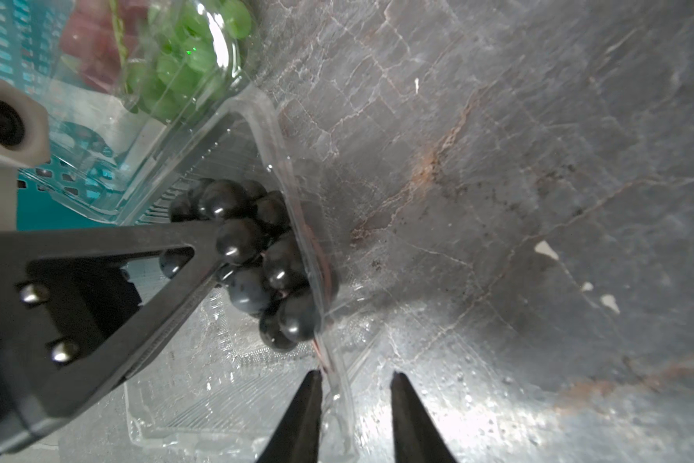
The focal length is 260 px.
Operator: Still short of the container @ 209,398 after the jaws advance 13 cm straight ahead?
1) No 2) Yes
Robot: 1
Operator: how much do we translate the arm in the plane at right angles to the fingers to target the container @ 209,398
1) 13 cm right, 13 cm up 2) 13 cm right, 13 cm down 3) 13 cm left, 13 cm down 4) 13 cm left, 13 cm up
Robot: 3
